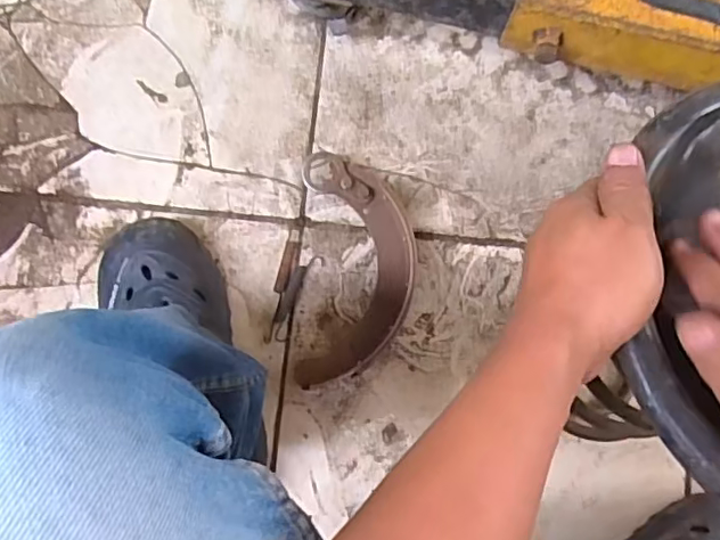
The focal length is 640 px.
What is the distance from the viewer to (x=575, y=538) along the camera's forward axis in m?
0.616

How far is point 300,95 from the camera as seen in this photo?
2.239ft

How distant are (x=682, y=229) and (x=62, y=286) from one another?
56.0cm

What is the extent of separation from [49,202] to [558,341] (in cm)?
56.4

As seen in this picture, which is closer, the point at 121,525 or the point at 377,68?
the point at 121,525

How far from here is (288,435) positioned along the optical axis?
0.624 meters

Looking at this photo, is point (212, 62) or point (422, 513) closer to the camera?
point (422, 513)

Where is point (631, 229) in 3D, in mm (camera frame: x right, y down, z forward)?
(126, -19, 299)

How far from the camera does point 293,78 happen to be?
2.249 ft

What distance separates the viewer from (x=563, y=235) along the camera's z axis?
312 mm

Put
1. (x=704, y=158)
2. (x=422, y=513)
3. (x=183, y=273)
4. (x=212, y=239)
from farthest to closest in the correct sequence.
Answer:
(x=212, y=239) > (x=183, y=273) > (x=704, y=158) > (x=422, y=513)

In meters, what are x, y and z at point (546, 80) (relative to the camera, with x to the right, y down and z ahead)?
(0.200, -0.204, 0.693)

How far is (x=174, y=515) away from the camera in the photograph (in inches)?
7.52

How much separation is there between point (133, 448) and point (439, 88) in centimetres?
57.5

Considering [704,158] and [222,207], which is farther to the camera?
[222,207]

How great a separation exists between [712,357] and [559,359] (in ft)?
0.265

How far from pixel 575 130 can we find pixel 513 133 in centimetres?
6.6

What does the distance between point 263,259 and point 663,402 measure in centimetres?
43.0

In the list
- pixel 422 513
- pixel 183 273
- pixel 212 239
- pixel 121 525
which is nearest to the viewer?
pixel 121 525

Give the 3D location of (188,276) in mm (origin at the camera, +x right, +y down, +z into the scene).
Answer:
(-158, 6, 593)

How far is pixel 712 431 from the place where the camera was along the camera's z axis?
0.303 meters

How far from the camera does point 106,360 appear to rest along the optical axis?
0.728 ft

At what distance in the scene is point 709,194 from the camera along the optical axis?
36.0 cm
